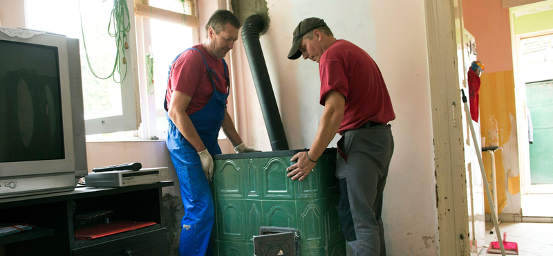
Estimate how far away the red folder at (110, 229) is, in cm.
144.9
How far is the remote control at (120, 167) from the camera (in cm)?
149.7
